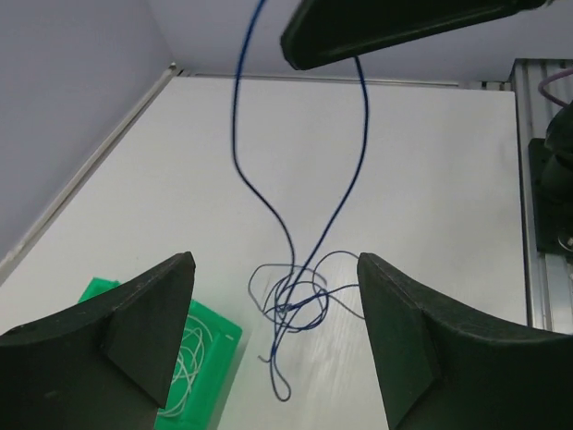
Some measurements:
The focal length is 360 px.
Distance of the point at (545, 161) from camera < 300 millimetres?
No
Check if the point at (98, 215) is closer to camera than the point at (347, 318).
No
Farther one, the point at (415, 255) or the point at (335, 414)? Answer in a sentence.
Between the point at (415, 255) and the point at (335, 414), the one lying at greater depth is the point at (415, 255).
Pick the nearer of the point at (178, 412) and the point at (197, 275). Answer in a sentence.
Weighing the point at (178, 412) against the point at (197, 275) for camera distance, the nearer is the point at (178, 412).
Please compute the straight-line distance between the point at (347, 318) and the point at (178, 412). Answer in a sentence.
A string stretched from the point at (347, 318) to the point at (178, 412) would measure 208 millimetres.
